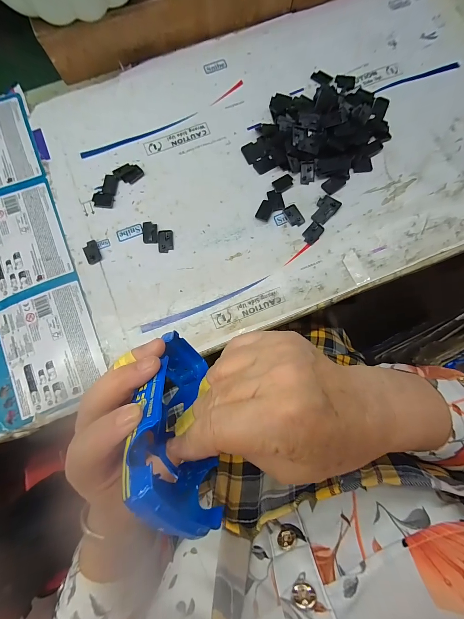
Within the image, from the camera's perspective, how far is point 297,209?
0.348 meters

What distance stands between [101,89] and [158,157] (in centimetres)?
13.0

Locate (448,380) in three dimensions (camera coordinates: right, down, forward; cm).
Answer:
(15.5, 5.1, 19.2)

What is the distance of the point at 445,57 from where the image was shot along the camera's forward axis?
1.279ft

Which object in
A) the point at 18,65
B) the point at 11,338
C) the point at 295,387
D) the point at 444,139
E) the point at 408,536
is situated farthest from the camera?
the point at 18,65

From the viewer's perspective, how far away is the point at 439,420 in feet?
0.552

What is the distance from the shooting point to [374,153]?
357 millimetres

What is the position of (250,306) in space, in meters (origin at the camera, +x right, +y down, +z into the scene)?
(0.022, -0.003, 0.330)

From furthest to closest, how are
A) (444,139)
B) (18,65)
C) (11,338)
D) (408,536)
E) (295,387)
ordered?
1. (18,65)
2. (444,139)
3. (11,338)
4. (408,536)
5. (295,387)

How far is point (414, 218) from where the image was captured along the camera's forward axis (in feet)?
1.136

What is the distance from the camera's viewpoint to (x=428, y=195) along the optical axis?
13.69 inches

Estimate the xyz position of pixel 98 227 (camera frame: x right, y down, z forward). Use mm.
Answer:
(-170, -104, 347)

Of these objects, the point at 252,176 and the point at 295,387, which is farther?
the point at 252,176

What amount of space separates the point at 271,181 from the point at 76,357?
0.327 metres

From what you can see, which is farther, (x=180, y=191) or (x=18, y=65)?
(x=18, y=65)

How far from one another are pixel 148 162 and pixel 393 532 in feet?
1.446

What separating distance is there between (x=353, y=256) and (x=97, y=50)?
43.8 cm

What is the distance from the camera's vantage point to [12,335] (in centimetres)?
32.9

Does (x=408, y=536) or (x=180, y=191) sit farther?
(x=180, y=191)

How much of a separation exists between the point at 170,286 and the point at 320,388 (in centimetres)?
24.5

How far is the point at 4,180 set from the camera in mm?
364

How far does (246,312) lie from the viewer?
12.95 inches

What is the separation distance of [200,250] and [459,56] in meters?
0.472
